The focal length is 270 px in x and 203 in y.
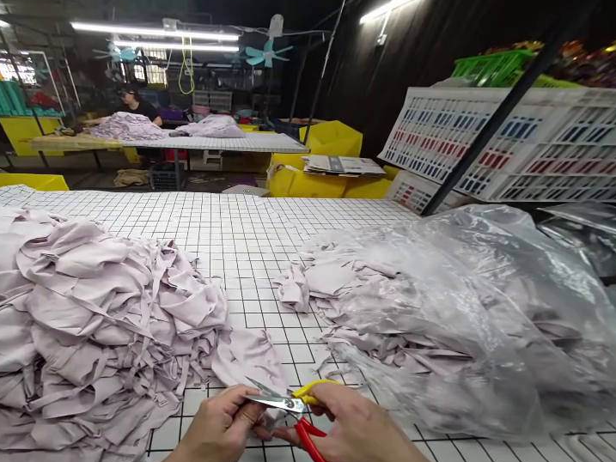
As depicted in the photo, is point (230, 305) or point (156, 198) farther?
point (156, 198)

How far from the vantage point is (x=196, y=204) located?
3.495 feet

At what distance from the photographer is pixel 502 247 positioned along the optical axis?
65.5 cm

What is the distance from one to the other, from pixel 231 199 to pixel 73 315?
98.1 cm

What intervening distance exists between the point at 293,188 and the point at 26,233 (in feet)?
5.706

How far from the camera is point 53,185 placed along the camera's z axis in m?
1.138

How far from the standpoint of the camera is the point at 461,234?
720 mm

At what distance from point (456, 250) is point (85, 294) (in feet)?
2.340

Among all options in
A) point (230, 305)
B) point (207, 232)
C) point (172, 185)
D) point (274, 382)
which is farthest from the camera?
point (172, 185)

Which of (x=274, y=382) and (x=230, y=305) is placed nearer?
(x=274, y=382)

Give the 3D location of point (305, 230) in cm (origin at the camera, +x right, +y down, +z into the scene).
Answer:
(-1.8, -0.1, 100.6)

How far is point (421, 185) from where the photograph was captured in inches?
61.22

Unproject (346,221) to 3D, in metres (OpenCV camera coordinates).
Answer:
(0.134, -0.046, 1.179)

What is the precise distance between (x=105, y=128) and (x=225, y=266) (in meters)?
2.595

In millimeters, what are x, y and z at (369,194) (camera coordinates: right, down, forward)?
(365, -307, 2043)

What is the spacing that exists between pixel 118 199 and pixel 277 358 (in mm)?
1009

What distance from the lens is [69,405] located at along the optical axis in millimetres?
238

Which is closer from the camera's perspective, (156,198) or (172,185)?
(156,198)

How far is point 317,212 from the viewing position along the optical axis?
3.962 feet

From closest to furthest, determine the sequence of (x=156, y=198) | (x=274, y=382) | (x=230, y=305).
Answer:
(x=274, y=382)
(x=230, y=305)
(x=156, y=198)

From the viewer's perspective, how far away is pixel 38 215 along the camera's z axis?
1.365 feet

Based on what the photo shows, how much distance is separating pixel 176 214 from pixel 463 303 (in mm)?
893

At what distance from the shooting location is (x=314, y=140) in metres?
2.568
